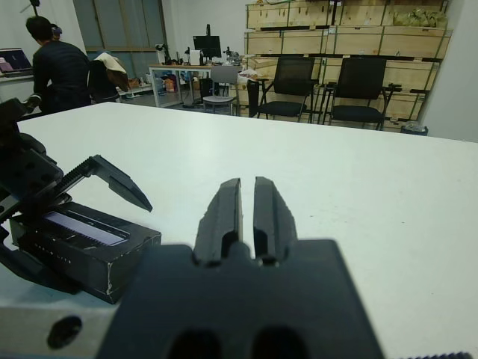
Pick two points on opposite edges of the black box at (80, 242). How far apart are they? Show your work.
Physical size: about 5.9 cm
Edges: (69, 276), (92, 209)
Apparent size = sqrt((92 - 69)^2 + (276 - 209)^2) = 71 px
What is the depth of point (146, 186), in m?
0.323
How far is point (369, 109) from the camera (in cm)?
252.8
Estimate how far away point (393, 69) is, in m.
2.575
